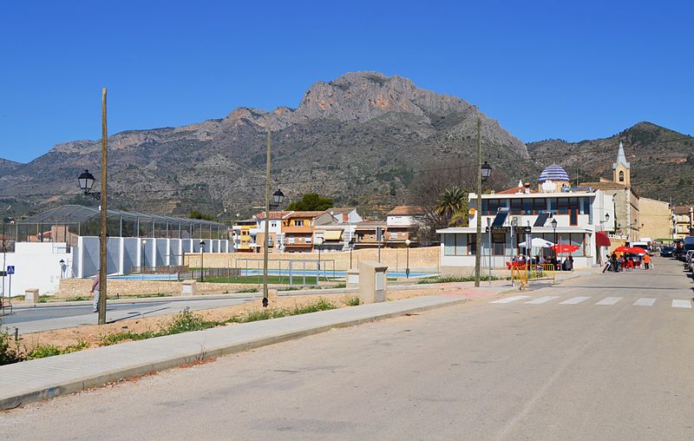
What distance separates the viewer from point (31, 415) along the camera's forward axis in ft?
24.2

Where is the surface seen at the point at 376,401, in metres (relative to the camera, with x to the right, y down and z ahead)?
(0.35, 2.18, 7.81)

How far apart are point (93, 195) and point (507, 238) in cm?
4311

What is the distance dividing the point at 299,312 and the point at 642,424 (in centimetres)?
1250

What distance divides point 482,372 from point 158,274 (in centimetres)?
5347

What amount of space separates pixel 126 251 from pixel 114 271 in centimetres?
304

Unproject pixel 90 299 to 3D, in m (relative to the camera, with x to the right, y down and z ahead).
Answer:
(-16.85, 5.22, 42.62)

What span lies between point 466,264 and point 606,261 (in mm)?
13557

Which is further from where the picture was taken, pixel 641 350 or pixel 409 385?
pixel 641 350

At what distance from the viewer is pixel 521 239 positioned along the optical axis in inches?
2256

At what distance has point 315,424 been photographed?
6.75 m

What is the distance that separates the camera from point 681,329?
49.3 feet

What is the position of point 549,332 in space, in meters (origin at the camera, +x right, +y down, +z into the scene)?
(4.50, 2.50, 14.41)

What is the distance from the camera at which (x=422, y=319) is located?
58.5 feet

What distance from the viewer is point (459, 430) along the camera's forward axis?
21.5ft

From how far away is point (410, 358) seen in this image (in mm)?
11125

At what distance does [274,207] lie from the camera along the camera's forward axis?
27250mm

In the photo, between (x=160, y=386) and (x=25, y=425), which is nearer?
(x=25, y=425)

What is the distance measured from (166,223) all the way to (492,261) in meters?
36.7

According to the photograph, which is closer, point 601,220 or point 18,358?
point 18,358

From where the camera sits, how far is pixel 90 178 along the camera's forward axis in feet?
66.9

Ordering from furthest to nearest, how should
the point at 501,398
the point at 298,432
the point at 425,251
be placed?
the point at 425,251
the point at 501,398
the point at 298,432

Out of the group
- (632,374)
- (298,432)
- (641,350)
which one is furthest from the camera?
(641,350)
